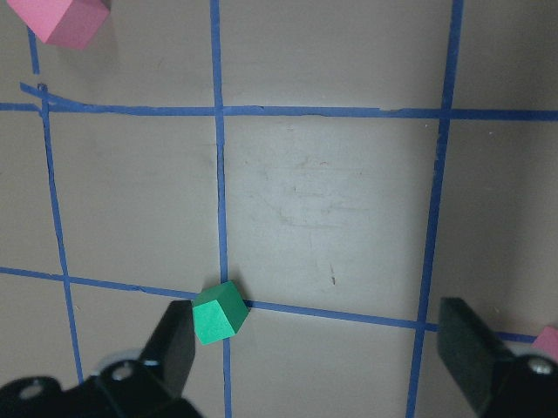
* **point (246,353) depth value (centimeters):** 53.6
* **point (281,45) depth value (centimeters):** 42.1
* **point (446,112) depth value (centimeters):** 40.2
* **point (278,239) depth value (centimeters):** 48.2
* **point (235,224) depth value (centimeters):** 48.9
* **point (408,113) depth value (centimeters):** 41.0
